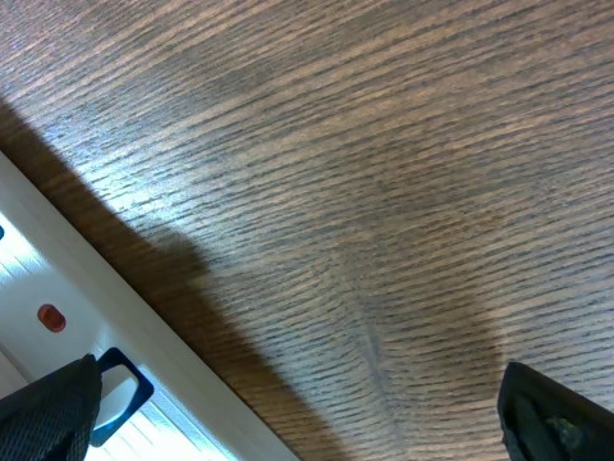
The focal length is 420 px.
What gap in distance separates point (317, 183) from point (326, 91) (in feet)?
0.07

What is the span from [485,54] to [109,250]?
0.356 ft

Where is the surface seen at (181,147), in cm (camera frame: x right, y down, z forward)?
(-3.3, -2.2, 10.8)

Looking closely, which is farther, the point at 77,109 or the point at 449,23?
the point at 77,109

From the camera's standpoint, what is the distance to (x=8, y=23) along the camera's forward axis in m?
0.11

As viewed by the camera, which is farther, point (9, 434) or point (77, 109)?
point (77, 109)

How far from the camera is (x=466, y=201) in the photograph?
9.6 centimetres

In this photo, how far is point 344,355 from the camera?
0.357 ft

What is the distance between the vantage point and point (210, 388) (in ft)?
0.36

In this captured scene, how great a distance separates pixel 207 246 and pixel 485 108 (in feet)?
0.25

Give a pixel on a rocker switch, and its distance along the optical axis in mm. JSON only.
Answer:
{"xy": [119, 386], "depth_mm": 100}

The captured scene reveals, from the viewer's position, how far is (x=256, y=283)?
110 millimetres

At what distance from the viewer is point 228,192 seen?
4.23 inches

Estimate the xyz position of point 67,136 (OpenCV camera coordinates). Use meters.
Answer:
(-0.067, -0.026, 0.114)

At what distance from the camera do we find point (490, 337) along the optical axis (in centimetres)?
10.0

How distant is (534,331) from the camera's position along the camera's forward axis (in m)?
0.10

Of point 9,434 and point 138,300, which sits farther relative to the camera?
point 138,300

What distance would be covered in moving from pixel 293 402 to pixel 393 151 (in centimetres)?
7.2
